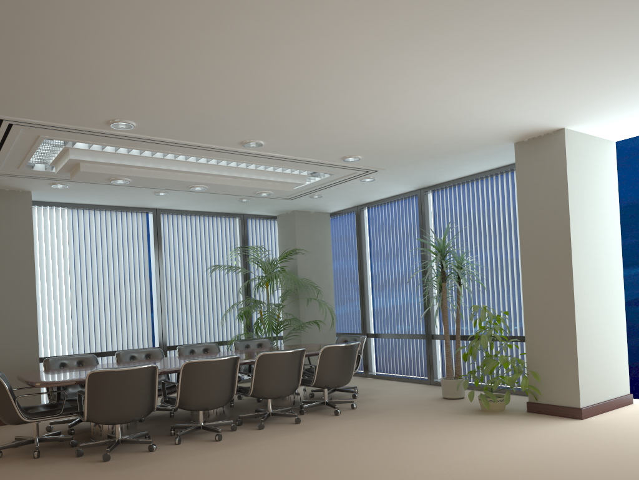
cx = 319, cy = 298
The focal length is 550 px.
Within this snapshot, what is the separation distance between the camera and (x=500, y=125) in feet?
18.2

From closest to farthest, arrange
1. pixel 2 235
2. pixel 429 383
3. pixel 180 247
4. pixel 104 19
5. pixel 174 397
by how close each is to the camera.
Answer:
pixel 104 19 → pixel 174 397 → pixel 2 235 → pixel 429 383 → pixel 180 247

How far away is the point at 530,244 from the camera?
612 cm

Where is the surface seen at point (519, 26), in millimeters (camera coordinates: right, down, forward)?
(1279, -1738, 3520)

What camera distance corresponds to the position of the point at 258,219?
10.2m

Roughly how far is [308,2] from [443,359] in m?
6.30

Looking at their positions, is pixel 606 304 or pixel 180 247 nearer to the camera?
pixel 606 304

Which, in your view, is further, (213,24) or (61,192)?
(61,192)

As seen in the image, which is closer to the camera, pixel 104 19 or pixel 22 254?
pixel 104 19

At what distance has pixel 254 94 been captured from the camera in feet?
14.5

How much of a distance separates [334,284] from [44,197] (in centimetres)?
519

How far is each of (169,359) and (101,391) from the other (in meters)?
1.88

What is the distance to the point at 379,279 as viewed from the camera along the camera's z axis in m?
9.58

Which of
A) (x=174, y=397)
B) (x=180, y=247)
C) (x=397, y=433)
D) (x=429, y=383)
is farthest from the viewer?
(x=180, y=247)

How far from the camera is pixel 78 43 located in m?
3.44

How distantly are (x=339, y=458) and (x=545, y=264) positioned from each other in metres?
3.13

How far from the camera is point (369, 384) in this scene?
350 inches

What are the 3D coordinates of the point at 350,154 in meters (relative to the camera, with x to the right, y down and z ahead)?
(0.36, -1.66, 6.36)

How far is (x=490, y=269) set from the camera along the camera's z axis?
7660mm

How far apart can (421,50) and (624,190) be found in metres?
29.0

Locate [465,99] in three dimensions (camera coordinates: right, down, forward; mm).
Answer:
(1264, -1723, 4773)

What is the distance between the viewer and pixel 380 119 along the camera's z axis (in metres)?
5.17

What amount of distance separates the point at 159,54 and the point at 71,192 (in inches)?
180
